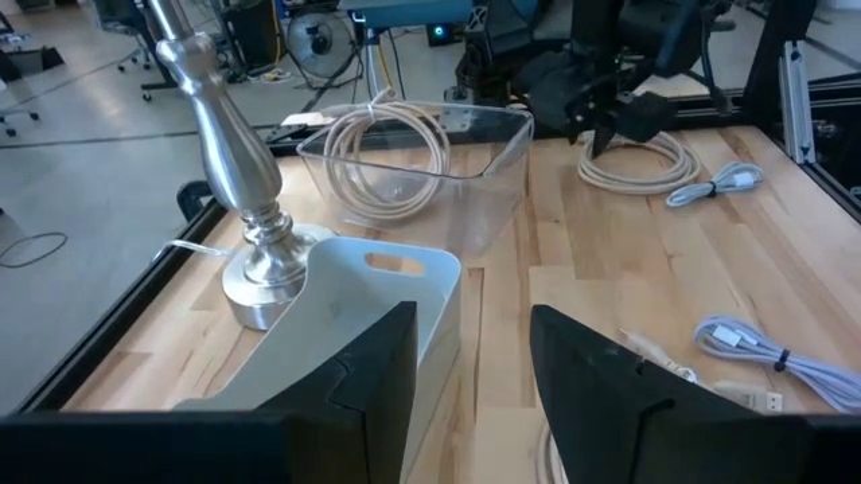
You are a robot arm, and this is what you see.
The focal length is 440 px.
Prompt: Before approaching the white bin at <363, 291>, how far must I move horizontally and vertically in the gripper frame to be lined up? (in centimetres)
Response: left by 7.5 cm, down by 11.7 cm

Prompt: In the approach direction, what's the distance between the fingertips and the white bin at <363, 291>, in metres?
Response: 0.263 m

